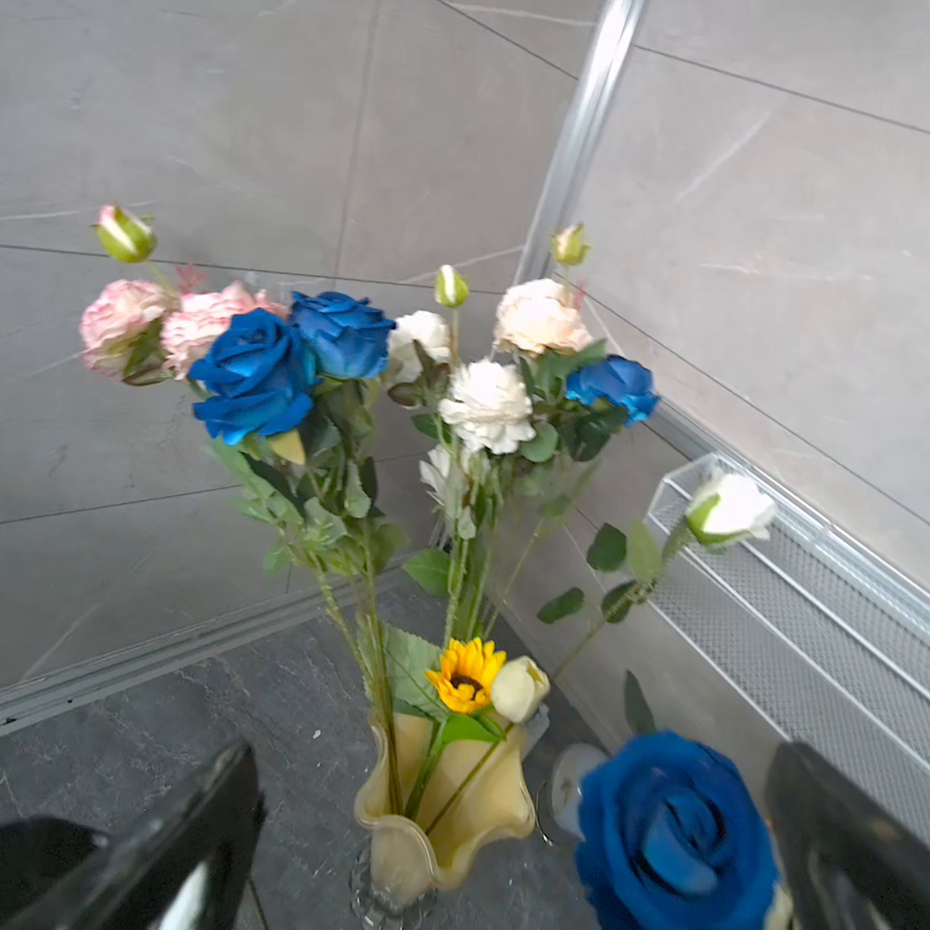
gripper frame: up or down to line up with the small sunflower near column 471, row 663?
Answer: down
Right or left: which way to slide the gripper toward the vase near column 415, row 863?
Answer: left
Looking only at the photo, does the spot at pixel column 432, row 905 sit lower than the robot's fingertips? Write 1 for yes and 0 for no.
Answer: 1
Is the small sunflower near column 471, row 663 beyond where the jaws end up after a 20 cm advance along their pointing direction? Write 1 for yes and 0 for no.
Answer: 1
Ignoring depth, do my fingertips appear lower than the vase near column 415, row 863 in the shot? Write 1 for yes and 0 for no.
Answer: 0
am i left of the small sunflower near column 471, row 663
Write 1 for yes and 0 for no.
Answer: 0
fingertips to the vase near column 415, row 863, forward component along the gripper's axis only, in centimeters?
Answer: 14.9 cm
